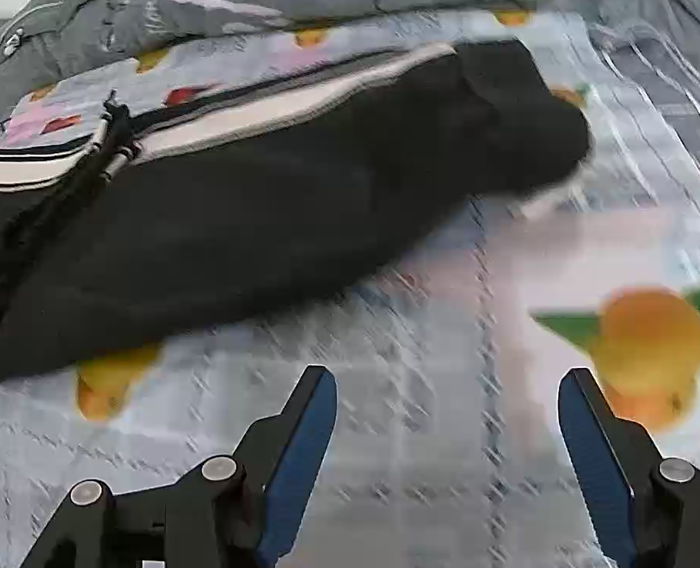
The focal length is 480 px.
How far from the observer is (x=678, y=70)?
0.341 m

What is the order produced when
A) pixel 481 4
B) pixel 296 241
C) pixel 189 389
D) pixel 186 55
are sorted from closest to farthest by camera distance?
pixel 189 389 → pixel 296 241 → pixel 481 4 → pixel 186 55

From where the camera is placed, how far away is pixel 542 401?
0.539 feet

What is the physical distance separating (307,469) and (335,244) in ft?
0.479

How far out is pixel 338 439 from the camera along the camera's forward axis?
176 millimetres

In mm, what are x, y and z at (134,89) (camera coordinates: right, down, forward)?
(-298, -246, 551)

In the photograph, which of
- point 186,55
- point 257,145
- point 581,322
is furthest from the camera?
point 186,55

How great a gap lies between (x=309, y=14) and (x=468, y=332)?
48.3 cm

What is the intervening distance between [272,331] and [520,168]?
143 millimetres

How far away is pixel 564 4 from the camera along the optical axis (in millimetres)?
434

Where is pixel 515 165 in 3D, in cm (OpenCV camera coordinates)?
(8.1, -5.9, 22.1)

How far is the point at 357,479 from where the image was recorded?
16.7cm

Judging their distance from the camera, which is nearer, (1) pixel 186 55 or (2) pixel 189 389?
(2) pixel 189 389

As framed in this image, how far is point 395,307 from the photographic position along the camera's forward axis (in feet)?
0.668

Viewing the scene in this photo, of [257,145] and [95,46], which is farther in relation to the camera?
[95,46]

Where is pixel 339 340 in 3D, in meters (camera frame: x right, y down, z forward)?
(-0.004, 0.024, 0.200)

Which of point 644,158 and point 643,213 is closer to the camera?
point 643,213

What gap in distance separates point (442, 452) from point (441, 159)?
140 mm

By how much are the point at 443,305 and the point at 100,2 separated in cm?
75.2

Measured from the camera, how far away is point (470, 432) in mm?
166

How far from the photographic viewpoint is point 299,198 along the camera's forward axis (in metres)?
0.258

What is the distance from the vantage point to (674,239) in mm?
192

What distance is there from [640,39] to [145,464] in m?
0.555
